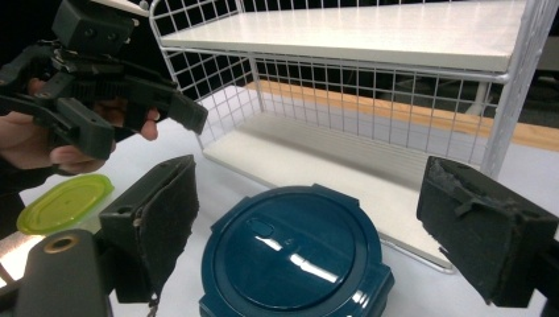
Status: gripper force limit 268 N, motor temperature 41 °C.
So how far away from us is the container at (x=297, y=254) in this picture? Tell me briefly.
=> Estimated at 22.9 cm.
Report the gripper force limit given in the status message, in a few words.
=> 268 N
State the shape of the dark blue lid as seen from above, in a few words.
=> Round with small side tabs
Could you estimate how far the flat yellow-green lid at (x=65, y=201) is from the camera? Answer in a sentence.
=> The flat yellow-green lid at (x=65, y=201) sits about 35.9 cm away.
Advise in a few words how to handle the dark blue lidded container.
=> Grip opposite sides, keep it level
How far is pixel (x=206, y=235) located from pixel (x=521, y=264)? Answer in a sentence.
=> It comes to 33.2 cm.
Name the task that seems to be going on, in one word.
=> Organizing
